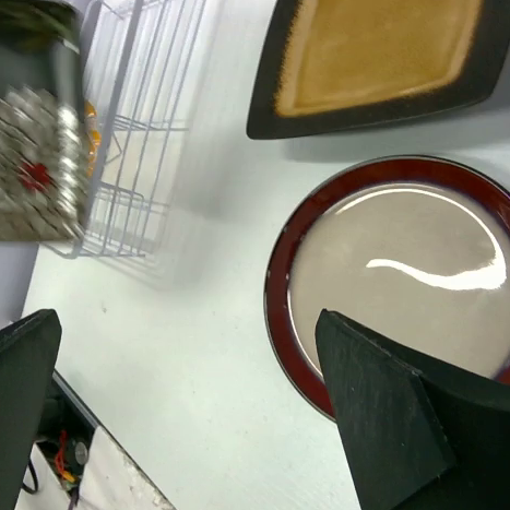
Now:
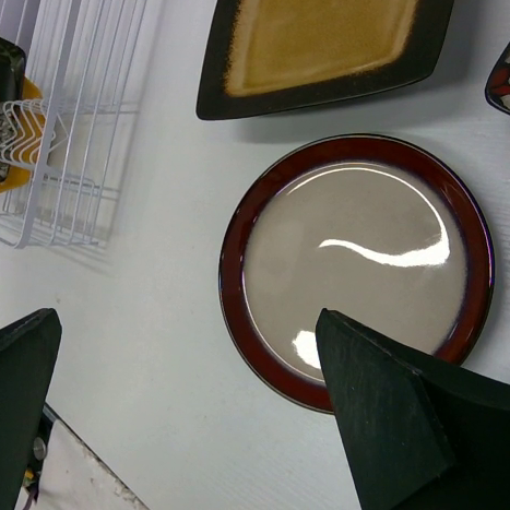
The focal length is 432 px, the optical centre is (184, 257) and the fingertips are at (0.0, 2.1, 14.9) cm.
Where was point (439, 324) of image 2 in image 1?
[495, 351]
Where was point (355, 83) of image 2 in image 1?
[409, 105]
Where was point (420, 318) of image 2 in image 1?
[475, 343]
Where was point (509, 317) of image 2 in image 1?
out of view
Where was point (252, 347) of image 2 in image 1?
[296, 365]
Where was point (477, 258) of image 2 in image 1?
out of view
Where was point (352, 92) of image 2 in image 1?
[405, 113]
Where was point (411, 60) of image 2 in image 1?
[468, 82]
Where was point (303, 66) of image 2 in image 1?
[355, 87]
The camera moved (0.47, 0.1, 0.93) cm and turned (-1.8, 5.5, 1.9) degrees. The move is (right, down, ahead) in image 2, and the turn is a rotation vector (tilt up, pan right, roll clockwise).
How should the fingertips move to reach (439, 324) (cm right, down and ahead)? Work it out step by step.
Match in image 1: (495, 351)
Lens distortion: small
With the camera's turn undone = (495, 351) rotated by (1.8, -5.5, -1.9) degrees = (437, 323)
Disparity in x = 437 − 439 = -2 px, too small to triangulate
Estimated depth ≈ 27.5 cm
Right of the camera ≈ 16.4 cm
Down from the camera ≈ 4.4 cm
Offset = (right, down, depth) − fingertips = (16.4, 4.4, 27.5) − (0.0, 2.1, 14.9) = (16.4, 2.3, 12.6) cm
Is that point where the fingertips would close? no
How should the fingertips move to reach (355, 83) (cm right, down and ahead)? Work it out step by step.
Match in image 1: (409, 105)
Lens distortion: small
With the camera's turn undone = (409, 105) rotated by (1.8, -5.5, -1.9) degrees = (356, 90)
Disparity in y = 90 − 83 = 7 px, too small to triangulate
Estimated depth ≈ 28.4 cm
Right of the camera = (x − centre x) × depth ÷ focal length = (355 − 184) × 28.4 ÷ 432 = 11.2 cm
Down from the camera = (y − centre y) × depth ÷ focal length = (83 − 257) × 28.4 ÷ 432 = -11.4 cm
Offset = (right, down, depth) − fingertips = (11.2, -11.4, 28.4) − (0.0, 2.1, 14.9) = (11.2, -13.5, 13.5) cm
Is that point where the fingertips would close? no
